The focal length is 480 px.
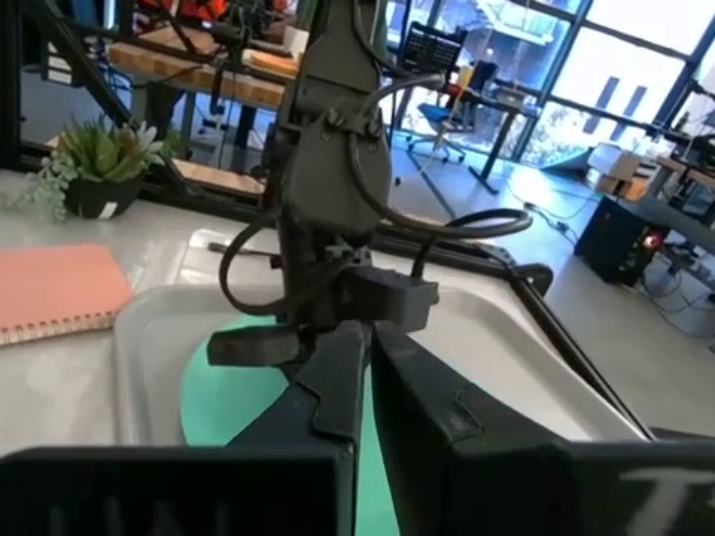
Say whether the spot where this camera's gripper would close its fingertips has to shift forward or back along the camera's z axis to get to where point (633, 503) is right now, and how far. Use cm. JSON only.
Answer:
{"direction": "back", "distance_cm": 7.2}

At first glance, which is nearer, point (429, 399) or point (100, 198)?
point (429, 399)

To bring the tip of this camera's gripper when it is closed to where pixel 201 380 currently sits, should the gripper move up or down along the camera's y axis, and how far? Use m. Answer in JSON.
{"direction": "down", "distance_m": 0.068}

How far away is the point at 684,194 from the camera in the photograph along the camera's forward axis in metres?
3.57

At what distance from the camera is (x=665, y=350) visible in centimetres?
269.0

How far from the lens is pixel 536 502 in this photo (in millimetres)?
38

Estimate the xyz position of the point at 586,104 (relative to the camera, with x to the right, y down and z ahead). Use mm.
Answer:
(2228, -1596, 4833)

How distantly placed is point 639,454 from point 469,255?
0.74 meters

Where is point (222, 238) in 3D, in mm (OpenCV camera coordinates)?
(-169, -36, 596)

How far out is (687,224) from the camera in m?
3.25

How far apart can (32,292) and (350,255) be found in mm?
283

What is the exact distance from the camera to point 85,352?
37.1cm

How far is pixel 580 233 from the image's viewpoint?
3.97 metres

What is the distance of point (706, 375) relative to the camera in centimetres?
257.0

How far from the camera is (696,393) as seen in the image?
2366 millimetres

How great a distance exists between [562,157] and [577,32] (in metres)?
1.17

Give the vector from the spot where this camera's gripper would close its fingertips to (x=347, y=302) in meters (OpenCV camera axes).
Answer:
(-0.011, 0.006, 0.213)

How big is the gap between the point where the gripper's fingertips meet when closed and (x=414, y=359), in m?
0.03

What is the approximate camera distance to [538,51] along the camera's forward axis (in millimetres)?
4600

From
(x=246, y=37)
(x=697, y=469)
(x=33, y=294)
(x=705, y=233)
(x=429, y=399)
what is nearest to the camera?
(x=697, y=469)

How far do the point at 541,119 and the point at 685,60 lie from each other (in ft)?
4.40

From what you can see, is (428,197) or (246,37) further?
(428,197)

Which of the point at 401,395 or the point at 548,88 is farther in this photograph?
the point at 548,88

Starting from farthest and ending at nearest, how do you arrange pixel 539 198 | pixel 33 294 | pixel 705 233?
1. pixel 539 198
2. pixel 705 233
3. pixel 33 294

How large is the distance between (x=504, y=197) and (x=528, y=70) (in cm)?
139.6

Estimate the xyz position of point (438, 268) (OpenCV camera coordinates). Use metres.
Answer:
(0.116, 0.001, 0.714)

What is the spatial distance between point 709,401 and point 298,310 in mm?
2699
